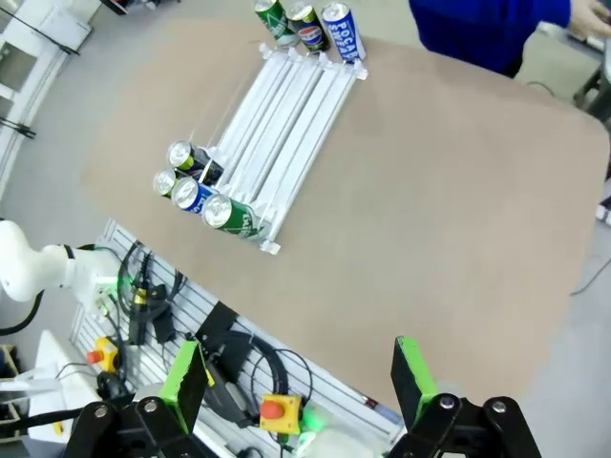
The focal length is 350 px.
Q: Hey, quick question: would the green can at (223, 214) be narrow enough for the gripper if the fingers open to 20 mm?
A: no
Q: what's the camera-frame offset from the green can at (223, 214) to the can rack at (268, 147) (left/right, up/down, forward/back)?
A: right by 46 mm; up by 136 mm; forward by 155 mm
